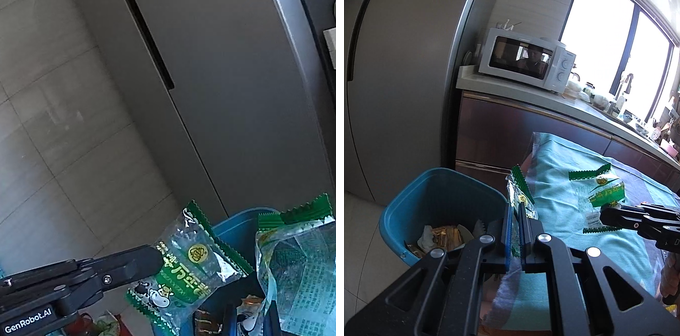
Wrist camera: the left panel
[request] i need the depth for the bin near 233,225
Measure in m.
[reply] 0.411 metres
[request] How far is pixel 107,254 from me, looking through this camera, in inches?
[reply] 52.2 inches
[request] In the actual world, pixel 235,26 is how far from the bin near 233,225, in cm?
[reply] 42.0 centimetres
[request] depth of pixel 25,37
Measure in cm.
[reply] 112.2 centimetres
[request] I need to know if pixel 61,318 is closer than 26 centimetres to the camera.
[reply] yes
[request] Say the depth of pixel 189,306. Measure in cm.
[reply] 18.7 centimetres
